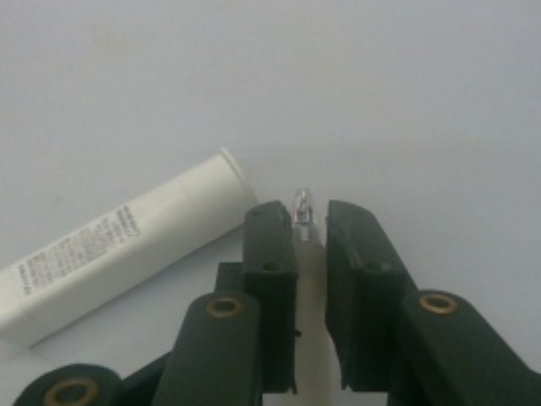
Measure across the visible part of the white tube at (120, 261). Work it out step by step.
Real size ≈ 2.4 cm
Opposite edges: (96, 219), (134, 286)
Size in pixels = √((134 − 96)² + (286 − 219)²) = 77 px
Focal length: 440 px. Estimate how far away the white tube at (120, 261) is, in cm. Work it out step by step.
Depth = focal length × real size / size in pixels = 440 × 2.4 / 77 = 13.7 cm
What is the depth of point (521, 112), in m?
0.168
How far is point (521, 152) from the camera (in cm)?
15.8
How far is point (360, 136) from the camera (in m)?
0.170
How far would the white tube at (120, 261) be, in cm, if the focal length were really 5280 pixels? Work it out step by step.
Depth = focal length × real size / size in pixels = 5280 × 2.4 / 77 = 164.6 cm
